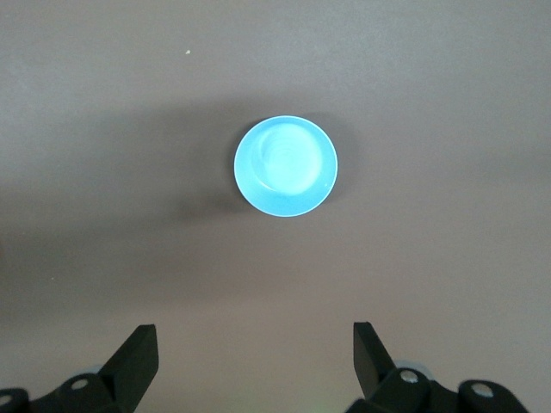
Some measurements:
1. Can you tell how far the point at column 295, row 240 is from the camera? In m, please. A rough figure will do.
0.47 metres, roughly.
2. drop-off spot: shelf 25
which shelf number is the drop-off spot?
the drop-off spot is shelf 25.
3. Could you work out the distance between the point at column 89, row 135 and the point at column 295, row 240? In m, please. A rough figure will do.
I get 0.30 metres.
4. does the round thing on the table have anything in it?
no, it looks empty.
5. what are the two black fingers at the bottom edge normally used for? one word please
gripping
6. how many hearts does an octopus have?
three hearts
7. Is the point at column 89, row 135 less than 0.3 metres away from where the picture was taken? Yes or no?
no
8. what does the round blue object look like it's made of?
probably plastic
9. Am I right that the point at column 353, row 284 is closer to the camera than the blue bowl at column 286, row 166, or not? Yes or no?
no
